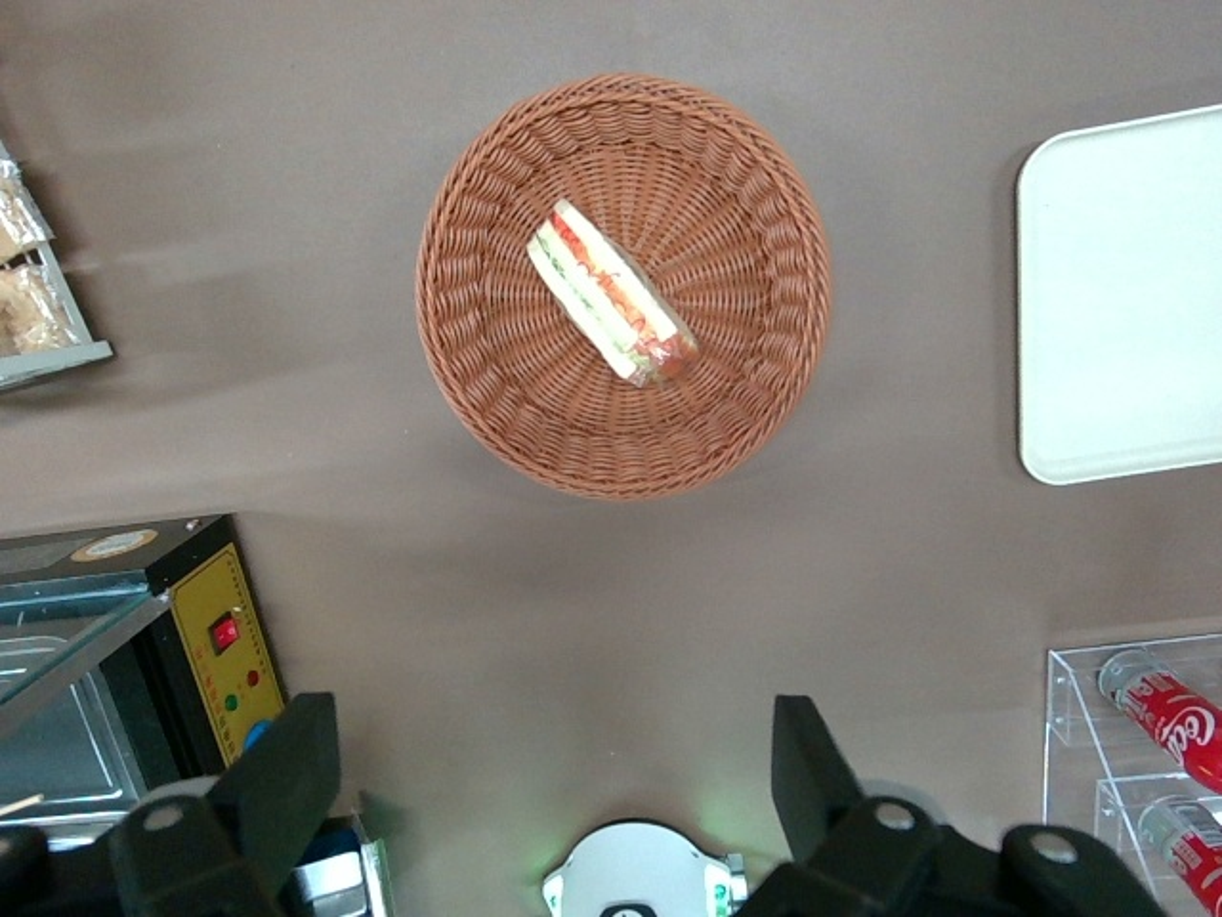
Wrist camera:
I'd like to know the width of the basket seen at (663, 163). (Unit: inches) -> My estimate is 11.4 in.
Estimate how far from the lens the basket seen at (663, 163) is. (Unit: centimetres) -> Its depth is about 53.7 cm.
